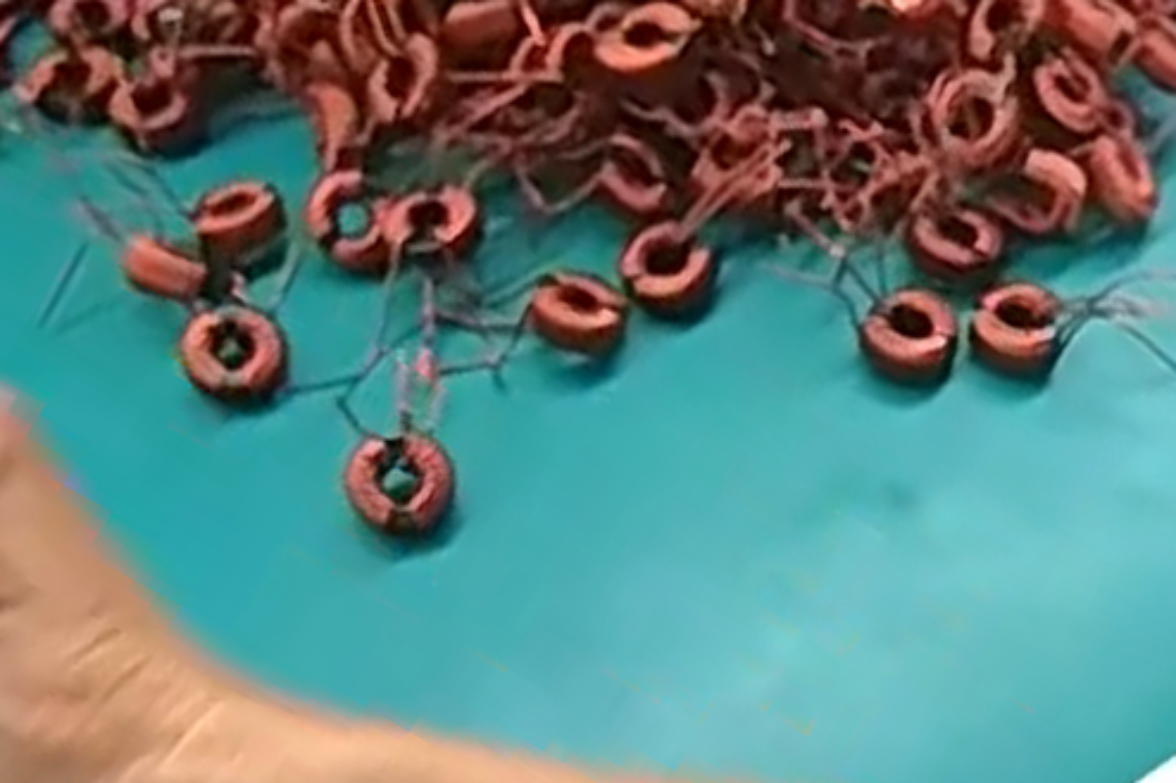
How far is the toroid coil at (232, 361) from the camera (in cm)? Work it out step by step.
Endpoints: (176, 355), (288, 355)
Actual span ≈ 3.1 cm
Span in the image = 288 − 176 = 112 px
Focal length ≈ 1860 px
Depth = focal length × actual span / span in the image = 1860 × 3.1 / 112 = 51.5 cm
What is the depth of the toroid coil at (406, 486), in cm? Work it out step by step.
Endpoints: (343, 486), (457, 486)
Actual span ≈ 3.0 cm
Span in the image = 457 − 343 = 114 px
Depth = focal length × actual span / span in the image = 1860 × 3.0 / 114 = 48.9 cm
